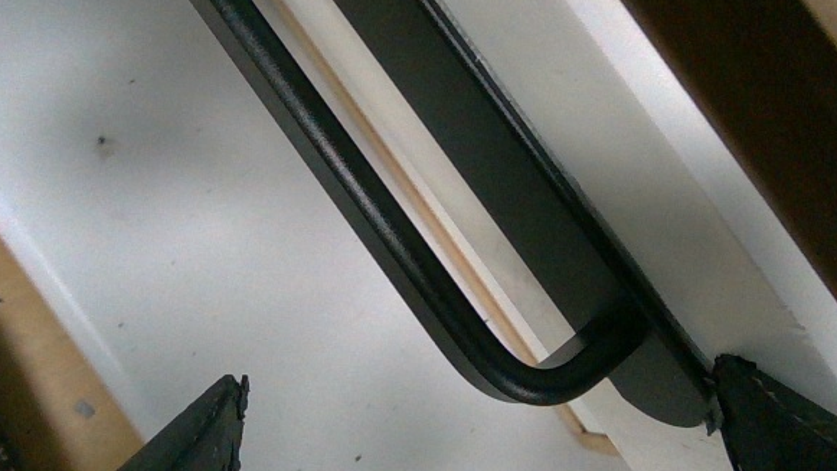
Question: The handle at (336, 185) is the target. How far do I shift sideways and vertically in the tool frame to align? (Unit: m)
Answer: left 0.019; up 0.033

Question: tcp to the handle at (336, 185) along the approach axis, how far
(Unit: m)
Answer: 0.009

